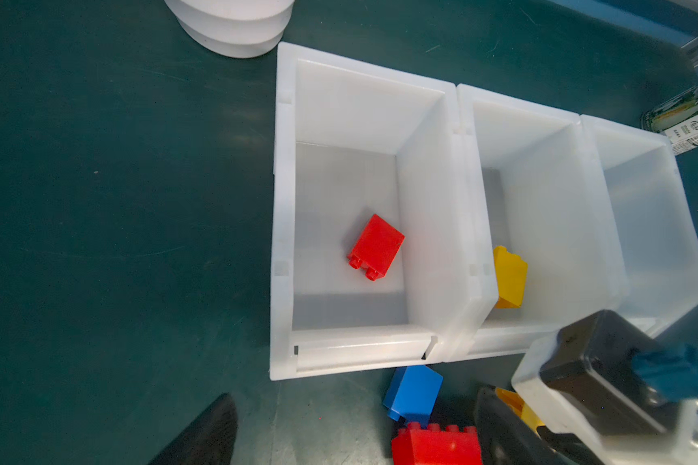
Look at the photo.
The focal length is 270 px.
[request] Pushing the yellow lego at (x=510, y=264) from its right side in the image, would it travel toward the middle or the edge of the photo?
[reply] the middle
[request] If the camera pans left, does the yellow lego at (x=510, y=264) leave the frame earlier or later than whatever is at the centre right now?
[reply] earlier
